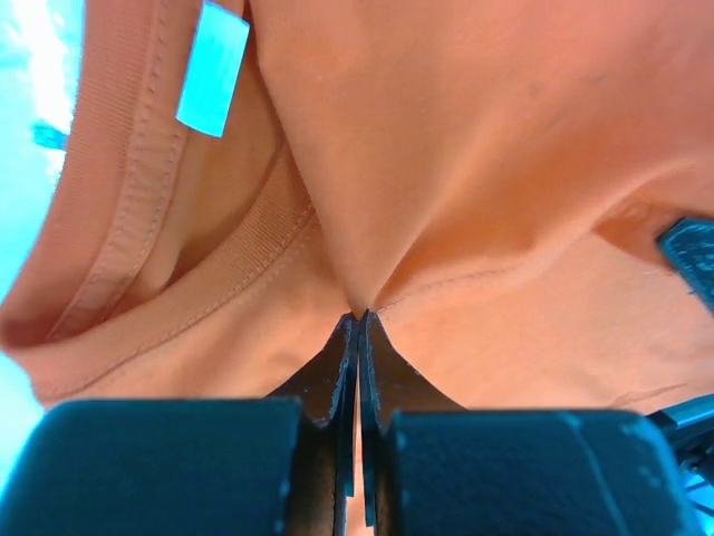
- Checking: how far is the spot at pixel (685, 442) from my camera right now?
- 422 millimeters.
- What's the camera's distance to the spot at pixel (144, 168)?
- 117 millimeters.
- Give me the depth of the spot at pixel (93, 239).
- 124 millimeters.
